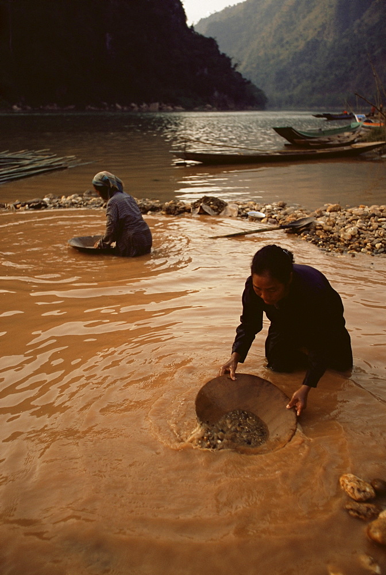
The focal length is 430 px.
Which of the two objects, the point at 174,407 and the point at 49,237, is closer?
the point at 174,407

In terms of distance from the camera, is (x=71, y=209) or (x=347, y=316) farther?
(x=71, y=209)

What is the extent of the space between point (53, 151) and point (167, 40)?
71813 mm

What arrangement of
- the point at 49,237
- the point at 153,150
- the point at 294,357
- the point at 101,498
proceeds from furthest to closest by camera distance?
the point at 153,150 → the point at 49,237 → the point at 294,357 → the point at 101,498

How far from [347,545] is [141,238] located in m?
3.95

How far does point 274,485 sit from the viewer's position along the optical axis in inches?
73.5

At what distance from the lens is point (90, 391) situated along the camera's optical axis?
252 cm

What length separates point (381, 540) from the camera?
1577 millimetres

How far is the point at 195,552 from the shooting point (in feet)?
5.24

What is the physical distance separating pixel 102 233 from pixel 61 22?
195 ft

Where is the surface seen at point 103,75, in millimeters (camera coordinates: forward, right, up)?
(58562, -12175, 28931)

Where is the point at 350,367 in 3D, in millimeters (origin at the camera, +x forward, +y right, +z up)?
(2656, 975, -492)

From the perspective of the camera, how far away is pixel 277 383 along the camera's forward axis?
2.62 m

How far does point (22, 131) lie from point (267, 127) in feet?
61.5

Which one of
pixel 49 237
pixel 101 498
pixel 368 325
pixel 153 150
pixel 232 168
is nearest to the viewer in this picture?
pixel 101 498

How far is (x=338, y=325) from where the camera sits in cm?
229

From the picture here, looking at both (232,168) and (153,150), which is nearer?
(232,168)

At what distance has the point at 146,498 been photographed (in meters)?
1.83

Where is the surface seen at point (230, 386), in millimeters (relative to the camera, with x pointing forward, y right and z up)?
(2248, 197, -518)

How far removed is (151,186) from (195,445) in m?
8.60

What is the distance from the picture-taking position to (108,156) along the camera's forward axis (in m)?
14.8

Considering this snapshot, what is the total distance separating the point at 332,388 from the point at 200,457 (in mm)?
954

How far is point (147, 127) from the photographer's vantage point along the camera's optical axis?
99.2ft
